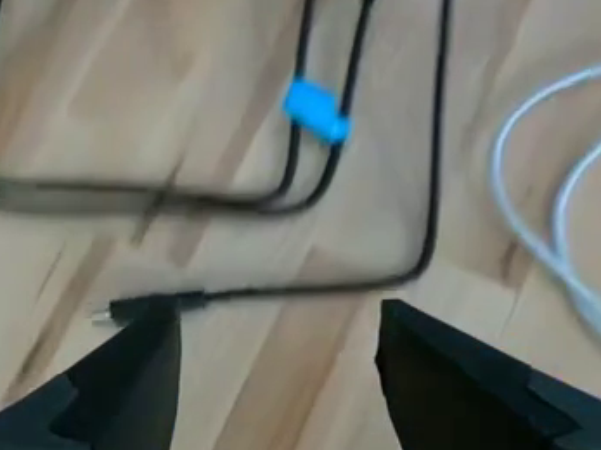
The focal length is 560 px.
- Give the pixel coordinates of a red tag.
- The camera can't see the red tag from here.
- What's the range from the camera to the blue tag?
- Its depth is about 0.245 m.
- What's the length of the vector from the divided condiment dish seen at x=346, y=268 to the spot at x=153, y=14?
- This image doesn't seem to have a divided condiment dish in it.
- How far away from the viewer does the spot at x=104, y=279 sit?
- Approximately 0.235 m.
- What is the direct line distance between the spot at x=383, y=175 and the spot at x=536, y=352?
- Around 0.095 m, point to point.
